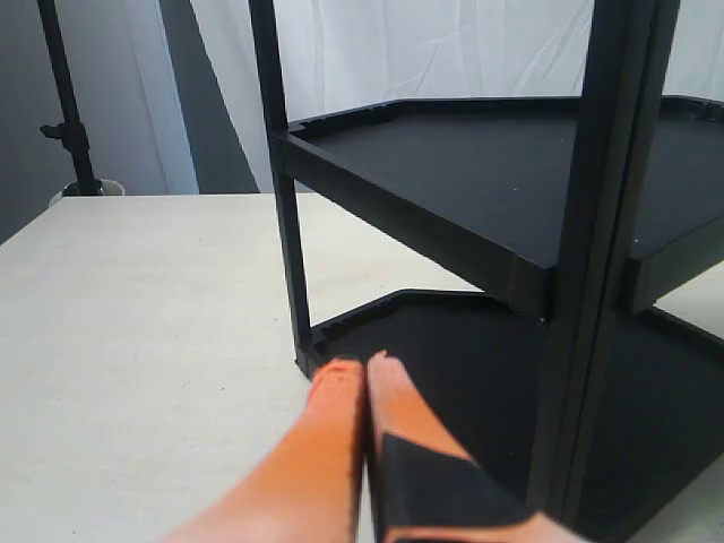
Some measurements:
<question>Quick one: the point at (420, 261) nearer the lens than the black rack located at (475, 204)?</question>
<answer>no</answer>
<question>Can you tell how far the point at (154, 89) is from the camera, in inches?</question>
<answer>41.4 inches</answer>
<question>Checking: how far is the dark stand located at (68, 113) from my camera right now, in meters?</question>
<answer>0.837 meters</answer>
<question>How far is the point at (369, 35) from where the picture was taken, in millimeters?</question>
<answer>861 millimeters</answer>
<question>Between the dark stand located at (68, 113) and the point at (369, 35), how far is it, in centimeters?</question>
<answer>46.6 centimeters</answer>
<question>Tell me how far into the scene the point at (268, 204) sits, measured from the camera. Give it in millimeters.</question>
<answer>742 millimeters</answer>
